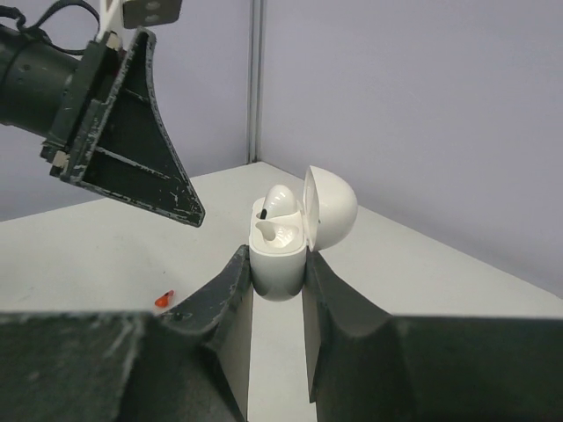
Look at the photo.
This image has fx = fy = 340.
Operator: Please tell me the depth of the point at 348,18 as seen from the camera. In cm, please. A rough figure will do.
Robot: ~66 centimeters
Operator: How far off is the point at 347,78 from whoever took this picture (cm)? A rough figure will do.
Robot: ~70 centimeters
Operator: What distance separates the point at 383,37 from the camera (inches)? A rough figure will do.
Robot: ~25 inches
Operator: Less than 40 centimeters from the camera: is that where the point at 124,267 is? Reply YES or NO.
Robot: NO
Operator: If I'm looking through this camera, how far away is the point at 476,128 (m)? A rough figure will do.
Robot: ~0.55 meters
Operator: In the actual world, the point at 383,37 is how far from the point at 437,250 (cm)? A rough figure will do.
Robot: ~40 centimeters
